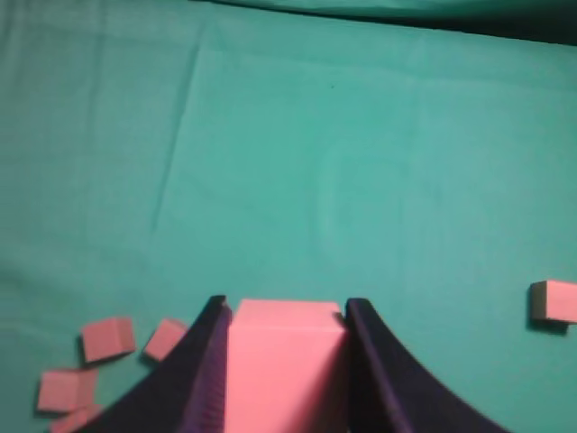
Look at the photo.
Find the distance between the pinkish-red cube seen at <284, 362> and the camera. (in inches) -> ~4.1in
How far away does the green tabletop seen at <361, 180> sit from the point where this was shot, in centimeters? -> ~40.9cm
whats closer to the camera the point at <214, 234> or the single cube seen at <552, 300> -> The single cube seen at <552, 300>
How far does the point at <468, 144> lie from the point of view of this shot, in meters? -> ~0.408m
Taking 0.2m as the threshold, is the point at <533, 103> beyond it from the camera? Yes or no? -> Yes
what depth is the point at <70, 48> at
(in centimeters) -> ~48.6cm
